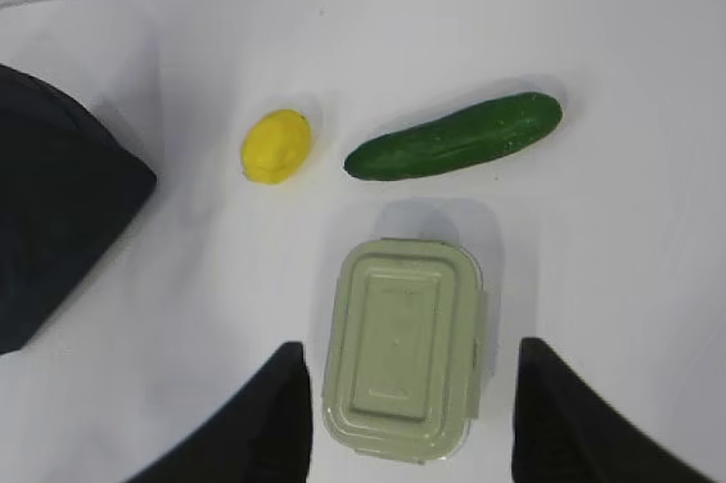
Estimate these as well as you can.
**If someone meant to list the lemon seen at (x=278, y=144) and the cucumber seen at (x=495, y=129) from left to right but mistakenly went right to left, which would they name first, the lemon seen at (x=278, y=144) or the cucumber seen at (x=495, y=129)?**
The cucumber.

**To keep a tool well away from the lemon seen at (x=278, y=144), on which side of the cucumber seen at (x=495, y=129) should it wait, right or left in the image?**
Right.

